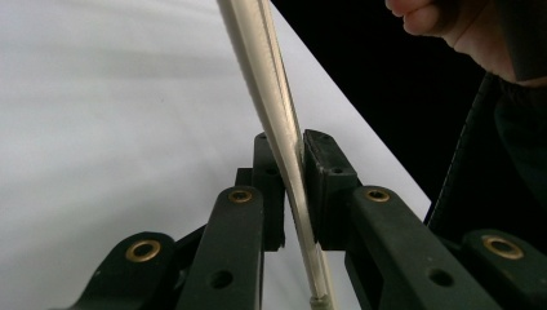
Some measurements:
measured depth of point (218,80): 0.259 metres
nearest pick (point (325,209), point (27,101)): Point (325,209)
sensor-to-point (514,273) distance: 0.054 metres
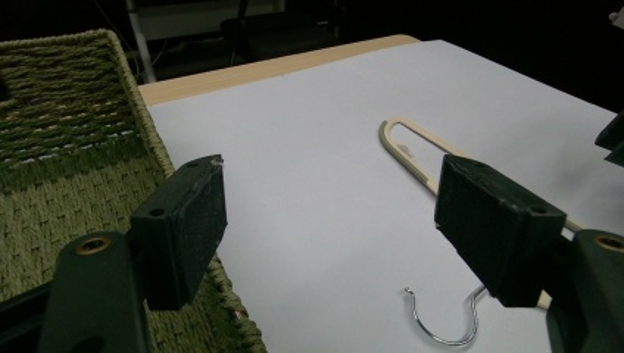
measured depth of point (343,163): 0.361 metres
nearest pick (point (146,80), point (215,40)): Point (146,80)
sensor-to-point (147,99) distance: 0.445 metres
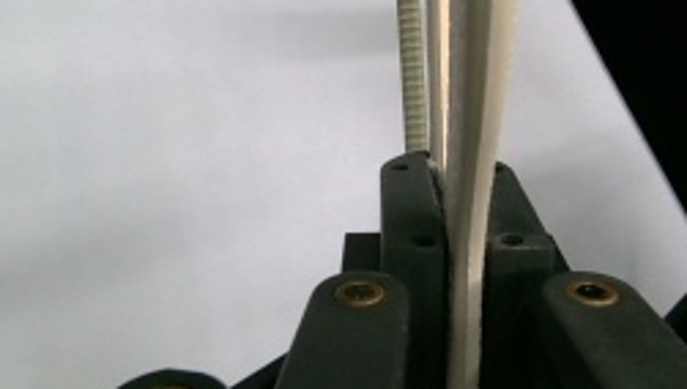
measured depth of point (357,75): 0.313 metres
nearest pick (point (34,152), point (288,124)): Point (34,152)
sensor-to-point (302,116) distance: 0.279 metres
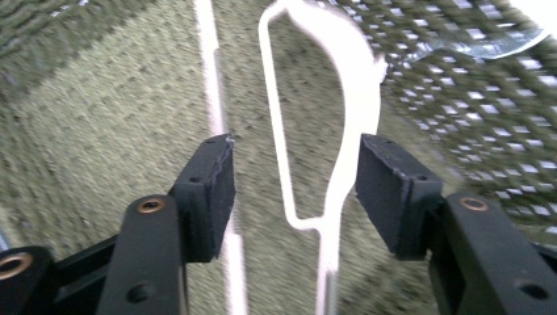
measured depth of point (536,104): 0.142 metres
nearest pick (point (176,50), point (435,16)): Point (435,16)
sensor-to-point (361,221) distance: 0.218 metres
